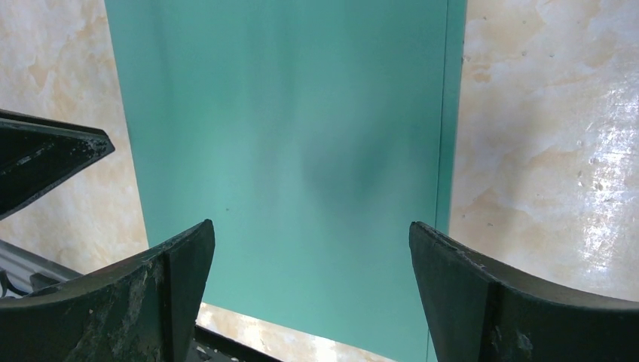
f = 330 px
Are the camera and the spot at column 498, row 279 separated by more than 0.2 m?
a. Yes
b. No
b
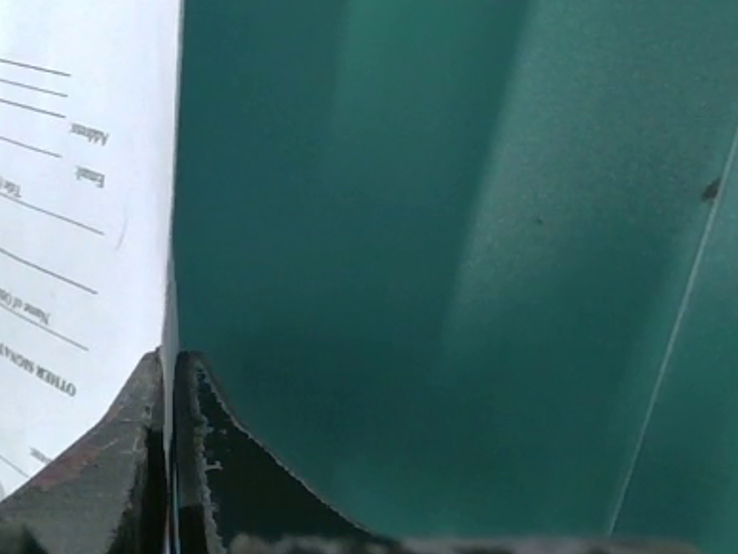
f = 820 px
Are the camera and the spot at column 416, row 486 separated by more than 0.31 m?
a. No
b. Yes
a
